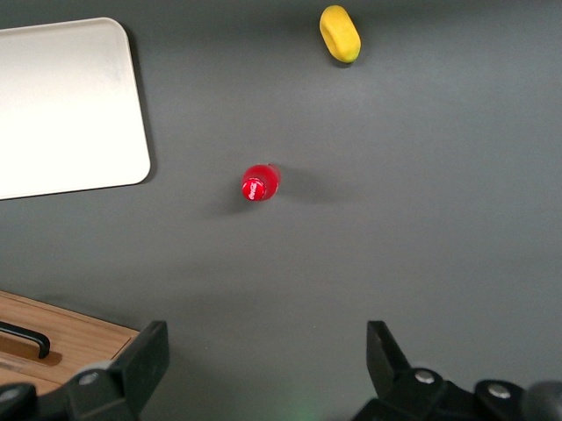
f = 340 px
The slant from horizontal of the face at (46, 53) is 1 degree.
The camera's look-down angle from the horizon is 80 degrees.
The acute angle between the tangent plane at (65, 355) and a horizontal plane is 89 degrees.
